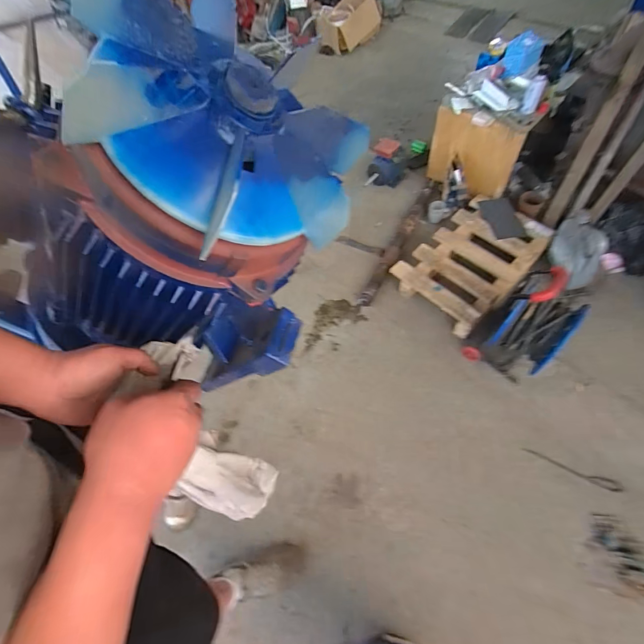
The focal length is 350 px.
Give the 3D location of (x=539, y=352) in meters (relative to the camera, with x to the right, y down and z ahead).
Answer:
(0.695, 0.099, 1.120)

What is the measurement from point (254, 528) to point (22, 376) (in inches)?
38.00

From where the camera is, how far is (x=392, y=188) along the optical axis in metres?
1.825

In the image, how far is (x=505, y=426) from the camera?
1.218 metres

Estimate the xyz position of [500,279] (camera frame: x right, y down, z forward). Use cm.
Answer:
(72.1, -17.0, 142.0)

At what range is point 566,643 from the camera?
92.9cm

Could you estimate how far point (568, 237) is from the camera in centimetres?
143.2

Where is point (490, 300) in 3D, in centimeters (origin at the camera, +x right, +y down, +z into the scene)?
(67.9, -8.7, 141.4)

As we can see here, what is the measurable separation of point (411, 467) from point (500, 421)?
0.364 m

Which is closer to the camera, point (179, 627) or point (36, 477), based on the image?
point (36, 477)

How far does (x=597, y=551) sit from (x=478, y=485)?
354mm

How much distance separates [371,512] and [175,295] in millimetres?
1030

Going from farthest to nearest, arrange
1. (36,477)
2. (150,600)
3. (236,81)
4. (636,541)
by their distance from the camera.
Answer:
(636,541), (150,600), (36,477), (236,81)

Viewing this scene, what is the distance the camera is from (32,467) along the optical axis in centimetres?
31.4

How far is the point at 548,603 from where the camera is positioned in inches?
38.21

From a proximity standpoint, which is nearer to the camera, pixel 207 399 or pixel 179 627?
pixel 179 627

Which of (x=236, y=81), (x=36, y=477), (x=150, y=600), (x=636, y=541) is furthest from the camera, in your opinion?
(x=636, y=541)

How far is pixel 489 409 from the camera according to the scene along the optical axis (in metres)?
1.249

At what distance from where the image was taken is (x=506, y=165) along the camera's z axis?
1571mm

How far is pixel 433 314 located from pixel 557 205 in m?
0.881

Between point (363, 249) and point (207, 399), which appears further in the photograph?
point (363, 249)

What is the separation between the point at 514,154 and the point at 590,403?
1.077 metres

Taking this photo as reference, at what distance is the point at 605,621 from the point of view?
37.25 inches
